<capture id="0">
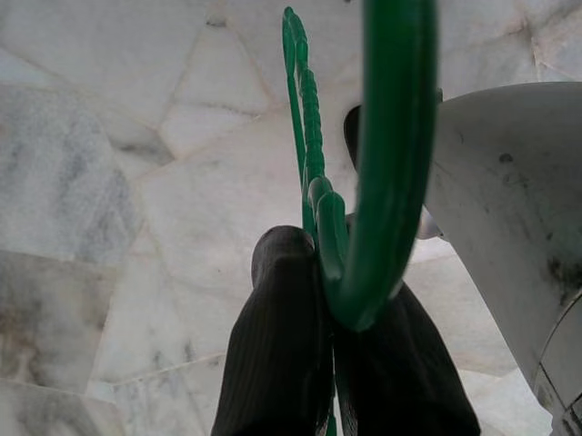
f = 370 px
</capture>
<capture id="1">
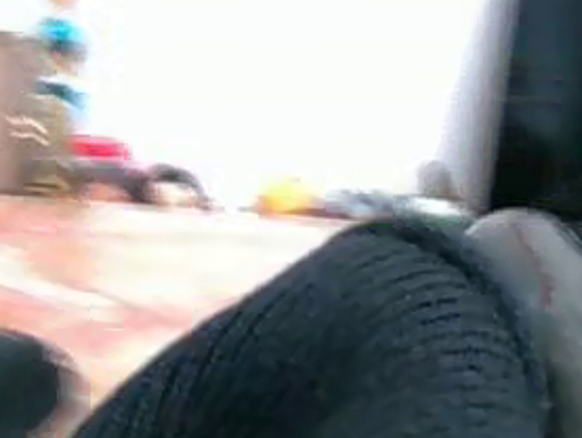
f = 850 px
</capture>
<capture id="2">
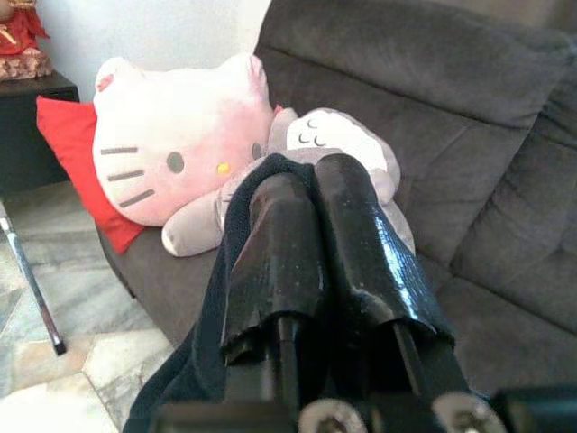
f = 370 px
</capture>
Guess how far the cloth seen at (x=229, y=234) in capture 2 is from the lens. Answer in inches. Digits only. 3.9
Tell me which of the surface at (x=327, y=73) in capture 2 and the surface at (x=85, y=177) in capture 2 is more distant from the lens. surface at (x=327, y=73) in capture 2
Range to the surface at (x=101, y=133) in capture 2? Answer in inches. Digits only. 28.2
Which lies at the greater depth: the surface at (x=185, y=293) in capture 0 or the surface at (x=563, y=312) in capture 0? surface at (x=185, y=293) in capture 0
